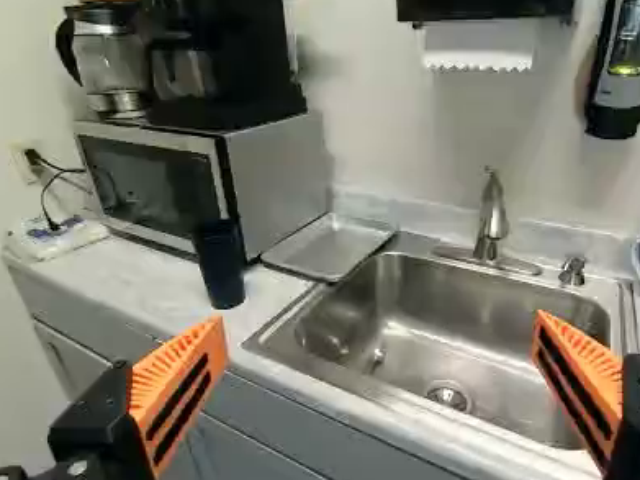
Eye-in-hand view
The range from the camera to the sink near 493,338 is 89.0 centimeters.
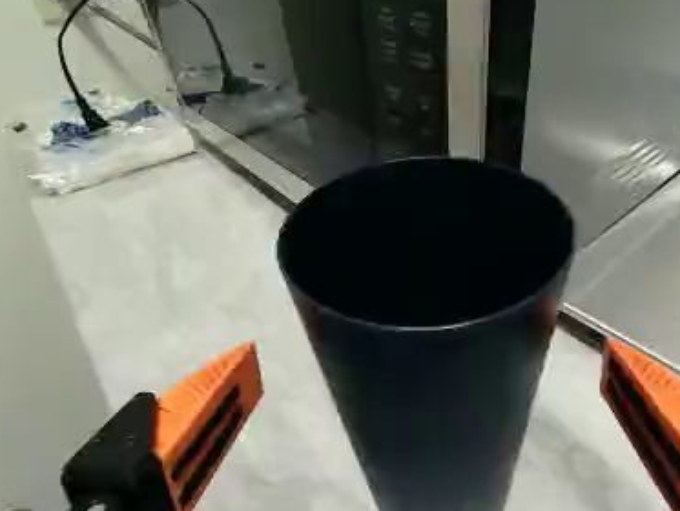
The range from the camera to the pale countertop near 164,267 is 43.5 centimeters.
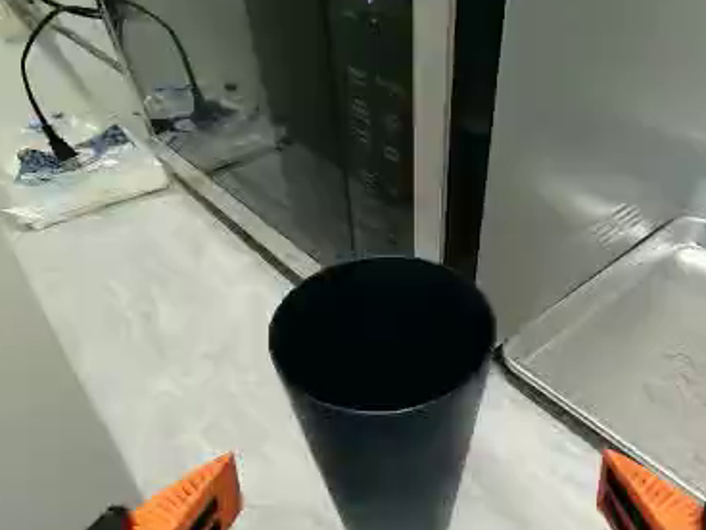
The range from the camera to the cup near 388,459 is 16.4 centimeters.
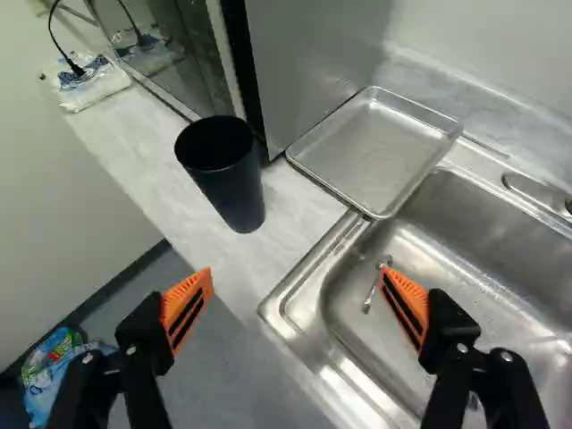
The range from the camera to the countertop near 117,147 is 46.8 centimeters.
